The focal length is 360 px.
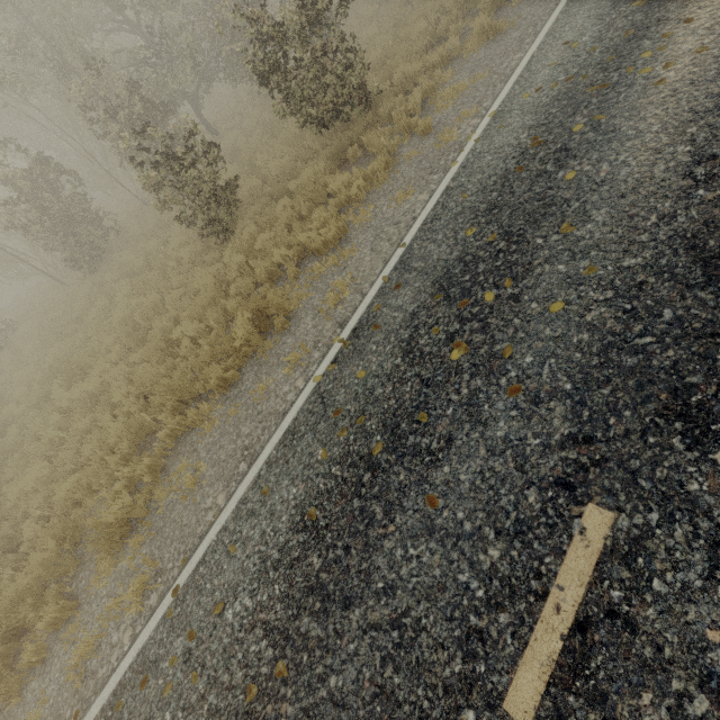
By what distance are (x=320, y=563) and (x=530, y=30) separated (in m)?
10.7

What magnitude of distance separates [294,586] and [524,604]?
2190 mm

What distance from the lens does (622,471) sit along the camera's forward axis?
107 inches

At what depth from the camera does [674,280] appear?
326cm

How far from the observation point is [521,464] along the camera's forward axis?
312 centimetres

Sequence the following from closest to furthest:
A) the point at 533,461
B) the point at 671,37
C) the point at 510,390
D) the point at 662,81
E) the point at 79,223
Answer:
1. the point at 533,461
2. the point at 510,390
3. the point at 662,81
4. the point at 671,37
5. the point at 79,223

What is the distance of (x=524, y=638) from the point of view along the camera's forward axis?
8.28 ft

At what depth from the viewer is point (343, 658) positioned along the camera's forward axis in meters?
3.05

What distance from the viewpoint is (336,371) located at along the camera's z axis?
5.04m

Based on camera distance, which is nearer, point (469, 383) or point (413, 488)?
point (413, 488)

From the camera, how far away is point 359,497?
378cm

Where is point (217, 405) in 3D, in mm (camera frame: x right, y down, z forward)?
(-2537, 812, 6418)

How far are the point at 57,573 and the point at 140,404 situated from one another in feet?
10.7

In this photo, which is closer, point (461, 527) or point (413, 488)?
point (461, 527)

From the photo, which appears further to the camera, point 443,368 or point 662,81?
point 662,81

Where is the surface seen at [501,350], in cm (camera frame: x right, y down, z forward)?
(149, -10, 380)

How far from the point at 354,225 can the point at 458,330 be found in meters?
3.99

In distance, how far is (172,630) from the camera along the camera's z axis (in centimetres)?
420

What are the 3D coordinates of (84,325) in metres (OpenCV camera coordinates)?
(-9.54, -1.19, 12.48)

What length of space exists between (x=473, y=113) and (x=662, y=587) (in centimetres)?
796

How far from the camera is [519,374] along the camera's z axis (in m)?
3.56

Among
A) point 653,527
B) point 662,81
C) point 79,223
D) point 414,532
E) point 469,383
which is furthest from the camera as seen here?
point 79,223

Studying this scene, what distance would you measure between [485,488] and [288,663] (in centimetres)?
239
